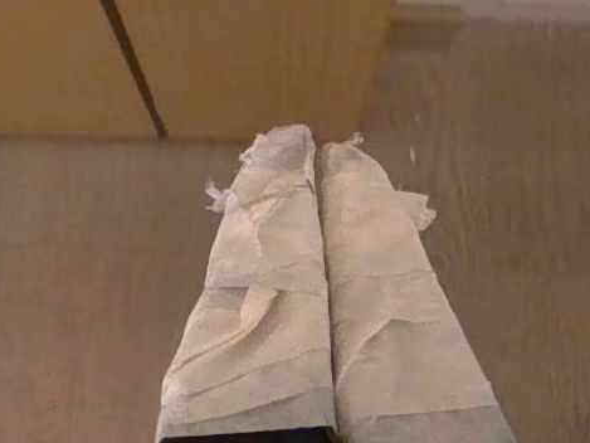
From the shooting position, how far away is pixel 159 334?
2.156ft

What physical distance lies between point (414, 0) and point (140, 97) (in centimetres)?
23.5

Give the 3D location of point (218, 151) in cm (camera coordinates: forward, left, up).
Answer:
(68.8, 6.7, 5.9)

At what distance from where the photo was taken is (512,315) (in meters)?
0.671

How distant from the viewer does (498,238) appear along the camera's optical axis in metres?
0.683

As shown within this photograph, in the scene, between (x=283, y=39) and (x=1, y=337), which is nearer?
(x=283, y=39)

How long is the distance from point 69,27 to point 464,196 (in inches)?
14.28

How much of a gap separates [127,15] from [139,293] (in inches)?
10.86

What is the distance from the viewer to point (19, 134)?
2.184 ft

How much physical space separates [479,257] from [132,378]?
0.296 m

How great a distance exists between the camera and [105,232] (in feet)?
2.204

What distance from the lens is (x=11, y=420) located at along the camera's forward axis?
639 mm

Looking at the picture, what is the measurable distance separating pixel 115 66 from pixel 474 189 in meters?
0.322

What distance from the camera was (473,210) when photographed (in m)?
0.687

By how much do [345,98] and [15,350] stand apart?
1.087ft

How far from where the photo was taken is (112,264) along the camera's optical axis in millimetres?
667

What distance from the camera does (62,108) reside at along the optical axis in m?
0.601

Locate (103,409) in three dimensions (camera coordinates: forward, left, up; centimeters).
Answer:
(64.4, 15.3, -14.9)

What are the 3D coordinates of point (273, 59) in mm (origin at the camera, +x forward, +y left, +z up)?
(513, 15, 102)
